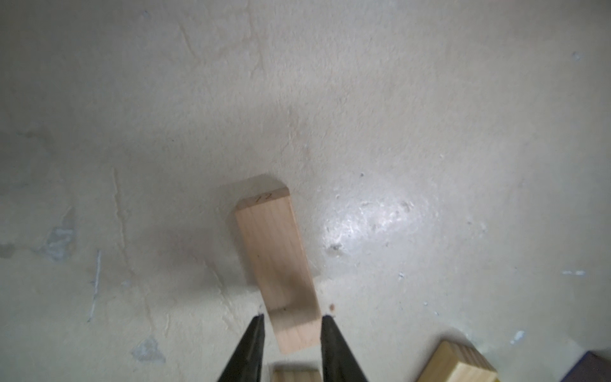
Determine the distance from the plain pale plank seen at (274, 258) to the spot at pixel (210, 277). (in mm) Tell me briefly. It's about 41 mm.
Guess how far the spot at pixel (292, 176) is from the lens. (in mm) Tell me briefly. Roughly 103 mm from the viewpoint.
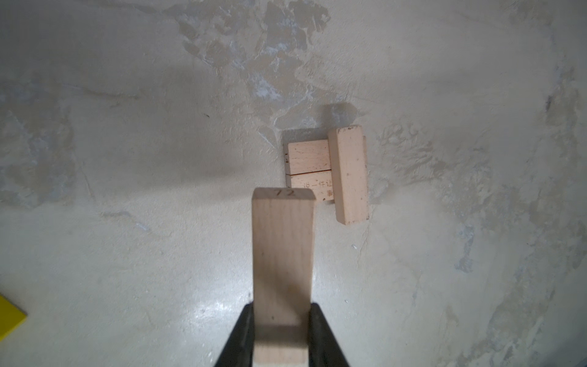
Determine the distance from the plank seen at (283, 248) to the tower seen at (348, 174). (in mm) Tell me briefly. It's about 107 mm.
Guess how far the plank seen at (283, 248) is from the lens. (in mm) Tell me briefly. Roughly 80 mm from the viewpoint.
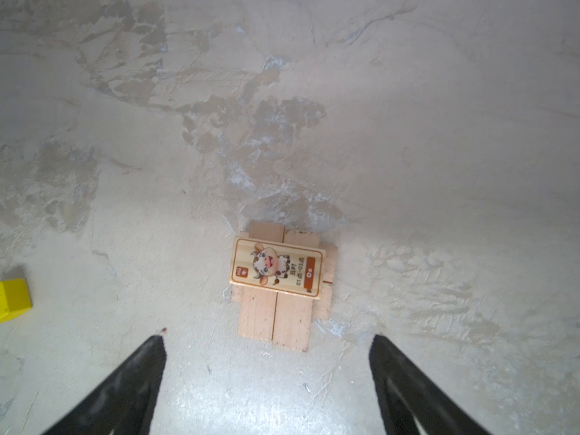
Determine the distance from the spot at pixel (57, 337) to the ox-printed plank seen at (276, 265). (in mm) Tell me briefly. It's about 220 mm.
Guess how far the spot at pixel (57, 337) is from the lens. (in mm) Tell me briefly. Roughly 205 mm from the viewpoint.
